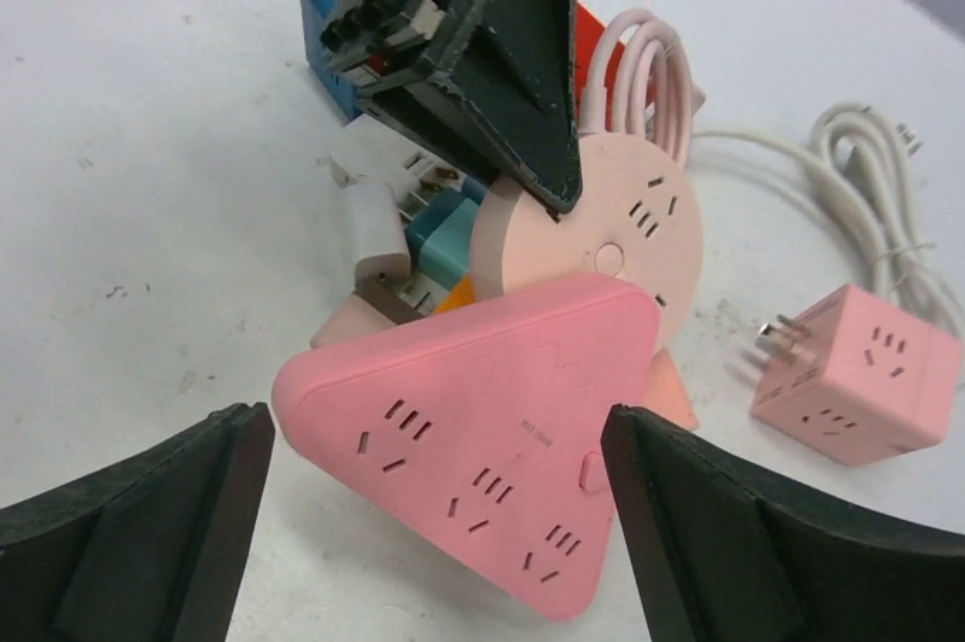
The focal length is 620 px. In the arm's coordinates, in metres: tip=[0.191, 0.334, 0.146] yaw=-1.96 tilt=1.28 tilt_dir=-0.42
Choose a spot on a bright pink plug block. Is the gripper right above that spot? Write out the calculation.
Bright pink plug block: at (860, 398)
Going straight down, the gripper lands at: (420, 462)
Offset right in the image ≈ 0.196 m
Offset up in the image ≈ 0.039 m
Image right, in the arm's axes = (cos(yaw), sin(yaw)) = (cos(-1.96), sin(-1.96)) = (-0.379, -0.925)
Image up, in the arm's axes = (-sin(yaw), cos(yaw)) = (0.925, -0.379)
Move = offset right · image right + offset up · image up = 0.196 · (-0.379, -0.925) + 0.039 · (0.925, -0.379) = (-0.038, -0.196) m
Target = tip + move = (0.191, 0.334) + (-0.038, -0.196) = (0.153, 0.138) m
Length of the move = √((-0.038)² + (-0.196)²) = 0.200 m
Lined up (within 0.02 m)? 0.200 ≥ 0.02, so no
